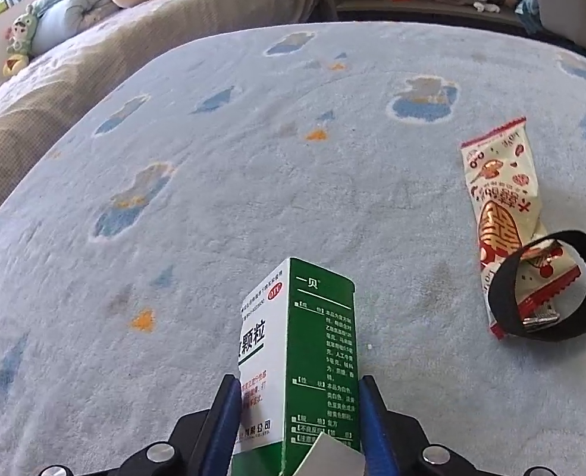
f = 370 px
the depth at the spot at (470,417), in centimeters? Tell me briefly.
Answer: The spot at (470,417) lies at roughly 11.8 centimeters from the camera.
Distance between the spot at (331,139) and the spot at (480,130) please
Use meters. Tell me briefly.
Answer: Between the spot at (331,139) and the spot at (480,130), the distance is 0.109 meters.
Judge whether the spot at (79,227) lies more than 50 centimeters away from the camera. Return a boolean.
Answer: false
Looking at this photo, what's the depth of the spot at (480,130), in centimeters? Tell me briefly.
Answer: Along the camera's viewing axis, the spot at (480,130) is 23.2 centimeters out.
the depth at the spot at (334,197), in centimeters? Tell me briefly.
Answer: The spot at (334,197) sits 21.4 centimeters from the camera.
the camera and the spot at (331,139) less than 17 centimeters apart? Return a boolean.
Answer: false
